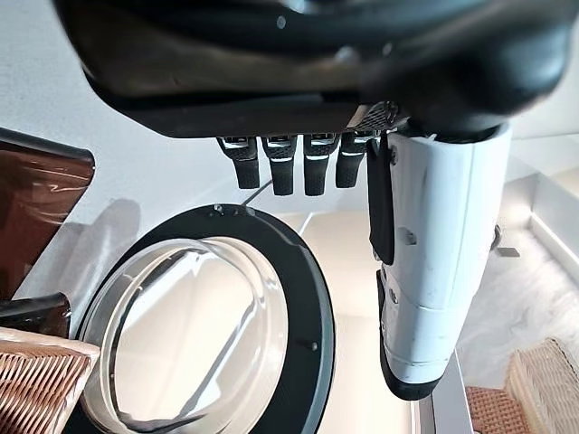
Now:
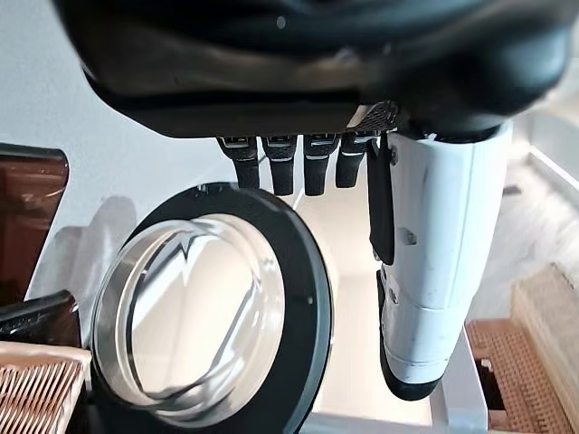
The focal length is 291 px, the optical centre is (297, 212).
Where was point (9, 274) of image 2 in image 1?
[7, 267]
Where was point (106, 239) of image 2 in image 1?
[105, 240]
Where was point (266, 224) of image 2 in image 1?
[277, 257]
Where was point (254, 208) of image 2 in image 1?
[267, 238]
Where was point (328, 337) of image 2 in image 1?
[328, 388]
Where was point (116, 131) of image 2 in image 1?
[137, 135]
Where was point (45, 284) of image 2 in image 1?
[36, 279]
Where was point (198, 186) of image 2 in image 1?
[214, 206]
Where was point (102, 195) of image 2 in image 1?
[111, 196]
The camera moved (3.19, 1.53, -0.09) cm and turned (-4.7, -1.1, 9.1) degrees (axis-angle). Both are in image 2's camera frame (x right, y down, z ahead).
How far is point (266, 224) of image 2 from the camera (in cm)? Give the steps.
Match in image 1: (277, 257)
Lens distortion: small
Without the rotation = (277, 257) rotated by (4.7, 1.1, -9.1) degrees = (288, 235)
Parallax in x = 288 - 266 = 22 px
Pixels from centre = 288 - 297 = -9 px
Depth = (focal length · move right - pixels from centre · move ahead) / parallax = (291 · 3.19 - (-9) · (-0.09)) / 22 = (928.29 - 0.81) / 22 = 927.48 / 22 = 42.2 cm
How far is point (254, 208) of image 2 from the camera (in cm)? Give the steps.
Match in image 1: (267, 238)
Lens distortion: small
Without the rotation = (267, 238) rotated by (4.7, 1.1, -9.1) degrees = (275, 218)
Parallax in x = 275 - 254 = 21 px
Pixels from centre = 275 - 297 = -22 px
Depth = (focal length · move right - pixels from centre · move ahead) / parallax = (291 · 3.19 - (-22) · (-0.09)) / 21 = (928.29 - 1.98) / 21 = 926.31 / 21 = 44.1 cm
